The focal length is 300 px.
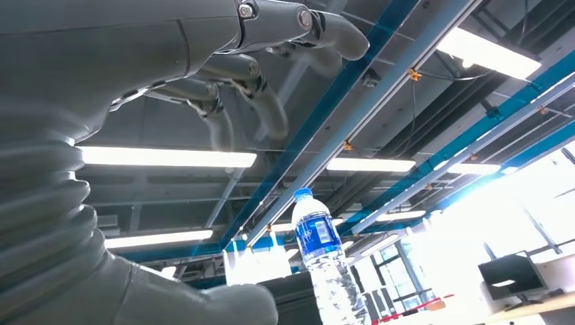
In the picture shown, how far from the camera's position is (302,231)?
1.482 ft

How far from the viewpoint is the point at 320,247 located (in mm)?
430

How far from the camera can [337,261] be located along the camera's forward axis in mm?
422
